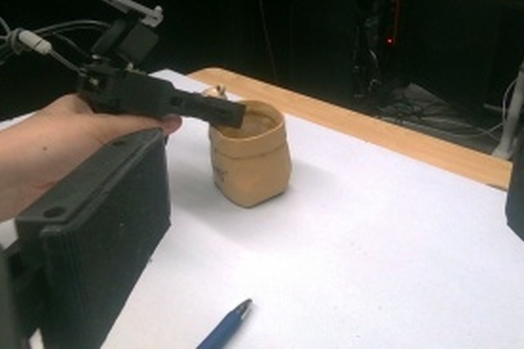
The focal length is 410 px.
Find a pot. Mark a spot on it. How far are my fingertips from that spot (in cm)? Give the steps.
Where the fingertips would meet: pixel (325, 145), depth ~ 11.2 cm
Pot: pixel (247, 152), depth ~ 35.7 cm
Ahead = object depth - fingertip depth = 35.7 - 11.2 = 24.5 cm
Right of the fingertips ~ -4.8 cm
Down from the fingertips ~ 2.1 cm
Distance = sqrt(ahead**2 + right**2 + down**2) = sqrt(24.5**2 + (-4.8)**2 + 2.1**2) = 25.1 cm
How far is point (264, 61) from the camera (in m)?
1.678
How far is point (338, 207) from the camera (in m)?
0.391
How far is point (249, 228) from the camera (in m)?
0.364
